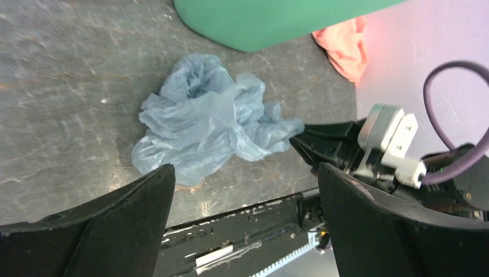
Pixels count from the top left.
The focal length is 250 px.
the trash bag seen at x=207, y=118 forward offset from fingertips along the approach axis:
9 centimeters.
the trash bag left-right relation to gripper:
Left.
